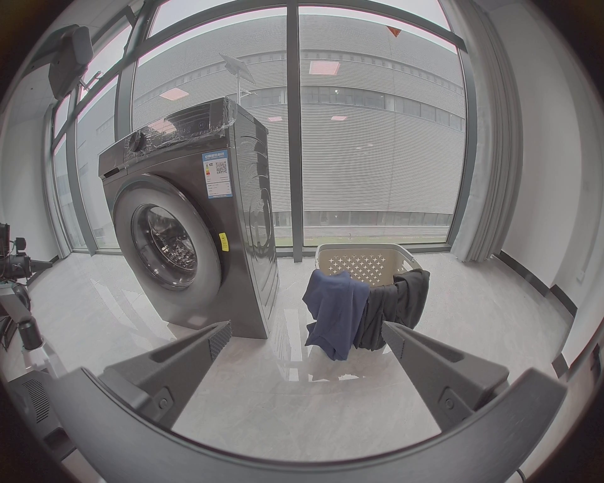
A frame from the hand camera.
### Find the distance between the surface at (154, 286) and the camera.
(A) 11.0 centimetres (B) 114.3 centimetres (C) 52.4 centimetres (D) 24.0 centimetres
C

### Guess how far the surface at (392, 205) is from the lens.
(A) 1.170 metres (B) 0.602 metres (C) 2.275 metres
A

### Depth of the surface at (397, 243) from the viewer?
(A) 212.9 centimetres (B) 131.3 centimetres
B

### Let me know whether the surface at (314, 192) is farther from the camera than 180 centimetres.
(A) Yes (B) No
B

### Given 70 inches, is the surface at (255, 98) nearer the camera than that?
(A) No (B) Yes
B

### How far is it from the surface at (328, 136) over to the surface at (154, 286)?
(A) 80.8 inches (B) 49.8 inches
B

